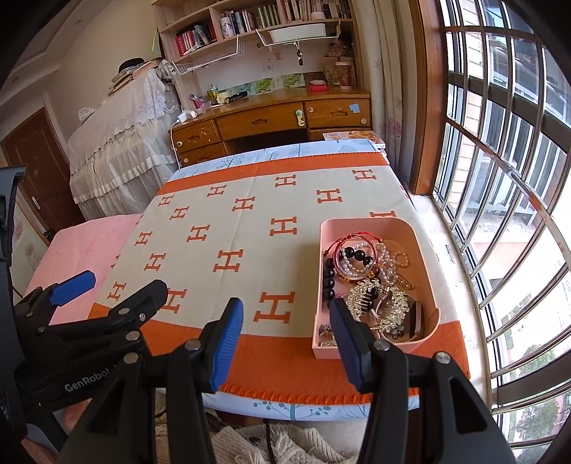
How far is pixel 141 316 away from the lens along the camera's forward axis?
101 millimetres

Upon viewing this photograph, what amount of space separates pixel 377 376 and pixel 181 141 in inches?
56.63

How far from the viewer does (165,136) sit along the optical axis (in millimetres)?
1178

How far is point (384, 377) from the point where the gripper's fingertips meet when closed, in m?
0.08

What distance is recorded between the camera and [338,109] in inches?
35.69

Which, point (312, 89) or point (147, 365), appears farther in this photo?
point (312, 89)

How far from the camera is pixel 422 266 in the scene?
220 mm

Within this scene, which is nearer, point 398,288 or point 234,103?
point 398,288

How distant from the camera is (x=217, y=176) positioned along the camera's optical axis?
1.852 feet

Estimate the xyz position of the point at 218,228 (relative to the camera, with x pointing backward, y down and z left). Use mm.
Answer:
(-403, -33, 130)

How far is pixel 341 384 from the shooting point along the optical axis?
7.52 inches

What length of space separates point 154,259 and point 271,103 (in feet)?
3.13

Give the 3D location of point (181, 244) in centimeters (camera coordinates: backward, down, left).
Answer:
(-39.7, -0.3, 20.8)

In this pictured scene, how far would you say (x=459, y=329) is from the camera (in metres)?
0.19

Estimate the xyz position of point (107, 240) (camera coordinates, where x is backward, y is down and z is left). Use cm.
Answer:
(-74.1, -2.4, 80.6)

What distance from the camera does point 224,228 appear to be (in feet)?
1.32

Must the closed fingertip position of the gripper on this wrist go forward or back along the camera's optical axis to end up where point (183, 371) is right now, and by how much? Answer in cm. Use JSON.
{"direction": "back", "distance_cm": 6.8}

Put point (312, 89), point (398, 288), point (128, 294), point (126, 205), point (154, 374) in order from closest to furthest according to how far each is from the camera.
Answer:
point (154, 374)
point (398, 288)
point (128, 294)
point (312, 89)
point (126, 205)

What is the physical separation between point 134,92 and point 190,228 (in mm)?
1443

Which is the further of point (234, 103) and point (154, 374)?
point (234, 103)

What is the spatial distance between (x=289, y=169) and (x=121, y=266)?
464mm

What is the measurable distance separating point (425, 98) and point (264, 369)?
0.95 meters

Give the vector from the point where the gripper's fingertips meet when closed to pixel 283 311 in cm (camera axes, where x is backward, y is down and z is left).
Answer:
(-13.8, 4.6, 0.5)

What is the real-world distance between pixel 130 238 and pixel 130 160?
1113mm

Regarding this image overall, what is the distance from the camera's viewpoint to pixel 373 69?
700 millimetres

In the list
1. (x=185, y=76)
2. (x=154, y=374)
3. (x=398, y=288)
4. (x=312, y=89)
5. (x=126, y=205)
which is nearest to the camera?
(x=154, y=374)

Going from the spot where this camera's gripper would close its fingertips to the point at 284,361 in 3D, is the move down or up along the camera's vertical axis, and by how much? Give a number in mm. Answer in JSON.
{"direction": "down", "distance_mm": 94}
